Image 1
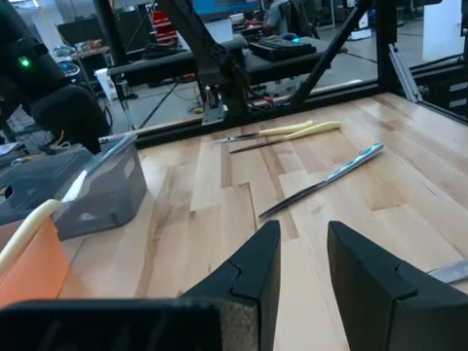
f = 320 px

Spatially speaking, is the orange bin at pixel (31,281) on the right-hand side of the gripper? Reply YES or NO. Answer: NO
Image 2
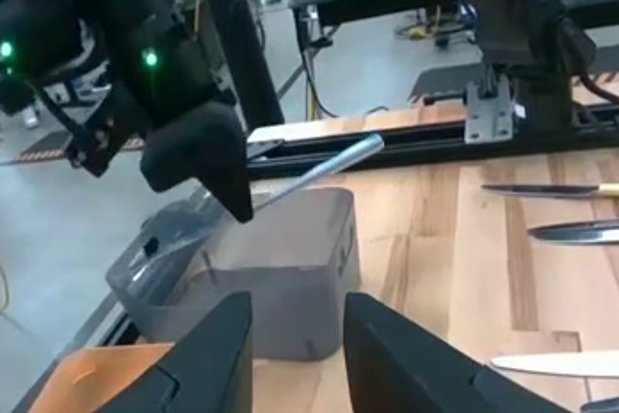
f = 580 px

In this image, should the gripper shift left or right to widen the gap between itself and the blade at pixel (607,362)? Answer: left
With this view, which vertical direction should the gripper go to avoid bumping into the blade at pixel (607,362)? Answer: up
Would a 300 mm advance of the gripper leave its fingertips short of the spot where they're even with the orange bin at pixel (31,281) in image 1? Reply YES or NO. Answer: NO
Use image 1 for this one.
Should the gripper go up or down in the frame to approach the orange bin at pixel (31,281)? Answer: down
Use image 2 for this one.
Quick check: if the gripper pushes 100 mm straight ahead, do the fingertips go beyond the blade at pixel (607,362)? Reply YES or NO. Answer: NO
